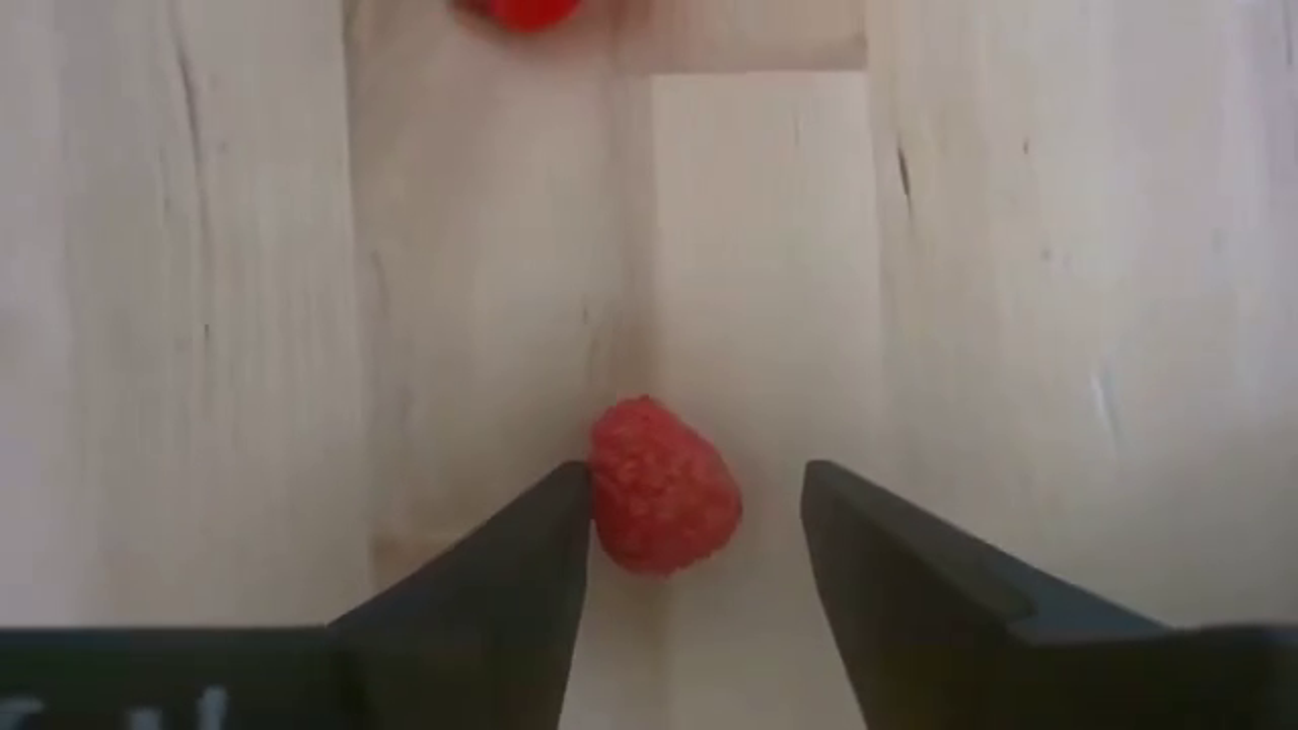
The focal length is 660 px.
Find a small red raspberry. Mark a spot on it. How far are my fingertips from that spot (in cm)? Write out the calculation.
Where the fingertips would meet: at (709, 481), depth ≈ 10.9 cm
Small red raspberry: at (664, 487), depth ≈ 9.9 cm
Ahead = object depth - fingertip depth = 9.9 - 10.9 = -1.0 cm
Right of the fingertips ≈ -0.8 cm
Down from the fingertips ≈ -0.1 cm
Straight-line distance = sqrt(ahead^2 + right^2 + down^2) = sqrt((-1.0)^2 + (-0.8)^2 + (-0.1)^2) = 1.3 cm
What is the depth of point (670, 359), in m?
0.117
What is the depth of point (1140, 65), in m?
0.124
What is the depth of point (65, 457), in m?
0.109
